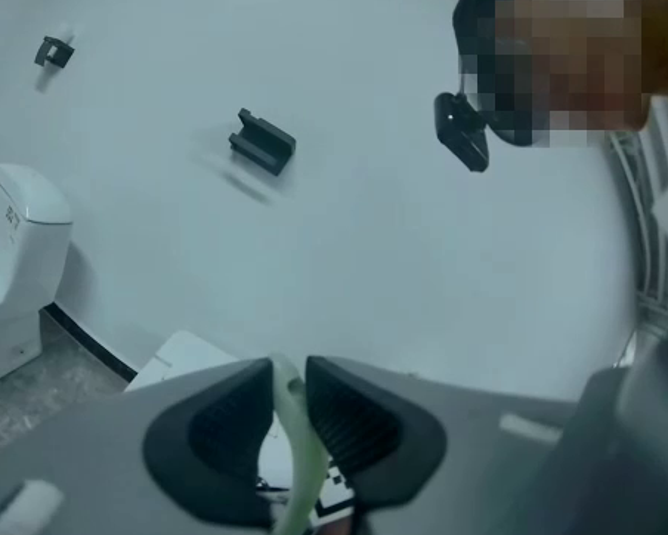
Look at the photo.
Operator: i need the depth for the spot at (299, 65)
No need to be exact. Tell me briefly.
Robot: Somewhere near 53 cm.
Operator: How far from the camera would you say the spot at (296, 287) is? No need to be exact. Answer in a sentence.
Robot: Its depth is about 68 cm.
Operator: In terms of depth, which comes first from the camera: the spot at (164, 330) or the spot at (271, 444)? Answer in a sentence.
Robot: The closer one is the spot at (271, 444).
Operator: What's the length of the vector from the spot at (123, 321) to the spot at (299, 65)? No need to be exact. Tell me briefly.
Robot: Close to 109 cm.
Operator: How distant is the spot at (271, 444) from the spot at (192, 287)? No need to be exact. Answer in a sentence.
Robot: They're about 50 cm apart.
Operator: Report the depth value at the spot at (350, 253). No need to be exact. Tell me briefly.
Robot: 69 cm.
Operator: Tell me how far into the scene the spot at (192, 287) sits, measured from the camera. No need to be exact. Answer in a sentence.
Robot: The depth is 62 cm.
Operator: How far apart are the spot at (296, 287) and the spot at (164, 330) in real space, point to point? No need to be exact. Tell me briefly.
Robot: About 50 cm.
